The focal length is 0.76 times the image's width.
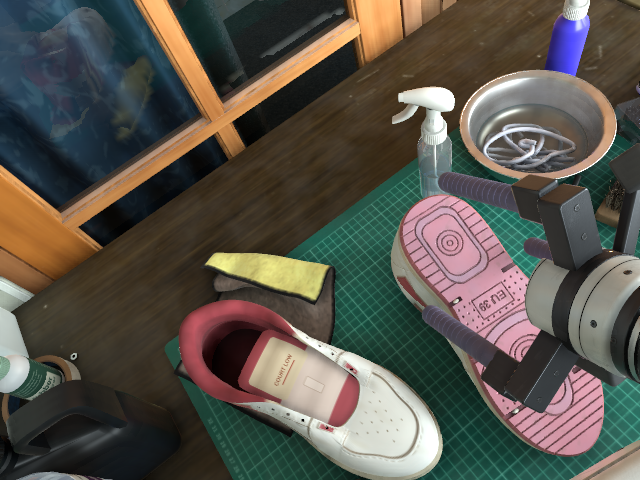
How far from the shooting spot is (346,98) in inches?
29.16

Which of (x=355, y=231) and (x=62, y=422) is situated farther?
(x=355, y=231)

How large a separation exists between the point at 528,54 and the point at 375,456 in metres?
0.588

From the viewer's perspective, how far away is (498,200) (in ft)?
1.079

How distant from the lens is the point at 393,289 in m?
0.568

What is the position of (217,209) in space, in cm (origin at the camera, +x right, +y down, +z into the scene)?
(-14.4, -4.3, 68.9)

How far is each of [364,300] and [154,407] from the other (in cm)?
25.6

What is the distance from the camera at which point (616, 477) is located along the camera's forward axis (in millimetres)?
153

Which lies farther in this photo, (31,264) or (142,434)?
(31,264)

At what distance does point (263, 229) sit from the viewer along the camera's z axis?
0.654 metres

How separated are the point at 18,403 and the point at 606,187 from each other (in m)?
0.756

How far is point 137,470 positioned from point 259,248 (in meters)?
0.286

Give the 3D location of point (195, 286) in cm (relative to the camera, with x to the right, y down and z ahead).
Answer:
(-16.1, 6.0, 63.3)

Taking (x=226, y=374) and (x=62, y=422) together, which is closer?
(x=62, y=422)

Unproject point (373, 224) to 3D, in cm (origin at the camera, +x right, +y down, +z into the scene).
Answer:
(6.8, -2.0, 61.7)

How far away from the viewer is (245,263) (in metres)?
0.611

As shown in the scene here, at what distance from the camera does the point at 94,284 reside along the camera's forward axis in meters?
0.671

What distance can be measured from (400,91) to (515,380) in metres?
0.513

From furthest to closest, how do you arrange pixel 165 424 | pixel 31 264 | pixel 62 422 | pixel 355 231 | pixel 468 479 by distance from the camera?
1. pixel 31 264
2. pixel 355 231
3. pixel 165 424
4. pixel 468 479
5. pixel 62 422

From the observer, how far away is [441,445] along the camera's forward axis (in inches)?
17.53

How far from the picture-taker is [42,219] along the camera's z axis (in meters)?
0.626

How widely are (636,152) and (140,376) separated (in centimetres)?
54.6

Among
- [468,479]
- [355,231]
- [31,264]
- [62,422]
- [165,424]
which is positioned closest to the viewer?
[62,422]
